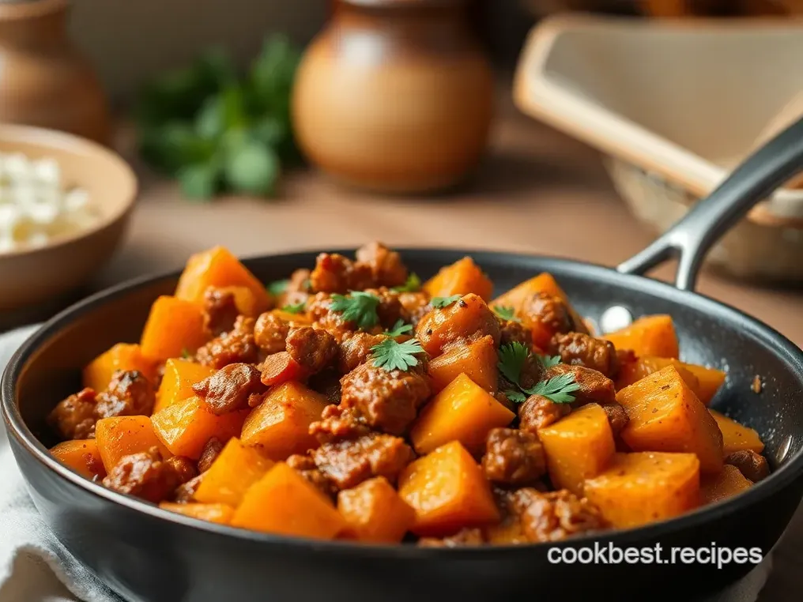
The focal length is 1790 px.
(1) Tell which is farther away: the browned meat piece at 363,459 or the bunch of fresh parsley. Answer in a sentence.
Solution: Comparing how far the browned meat piece at 363,459 and the bunch of fresh parsley are from the camera, the farther is the bunch of fresh parsley.
(2) What's the z-distance of the food in skillet from the camera (metres)? Answer in a sentence.
Solution: The food in skillet appears at a camera distance of 0.555 m.
(3) What's the depth to the cooked sweet potato cube at 645,488 (metres)? Answer in a sentence.
Solution: From the lens, the cooked sweet potato cube at 645,488 is about 0.537 m away.
(4) hey which is further back, the point at 676,440 or the point at 571,59
Answer in a sentence.
Solution: Checking the point at 676,440 against the point at 571,59, the farther from the camera turns out to be the point at 571,59.
(5) is the point at 305,503 further away than 1.2 m from cam
Answer yes or no.
Solution: no
(6) The cooked sweet potato cube at 645,488 to the food in skillet at 399,410, how far (metres)? Answer in a sentence.
Solution: The Euclidean distance from the cooked sweet potato cube at 645,488 to the food in skillet at 399,410 measures 0.078 m.
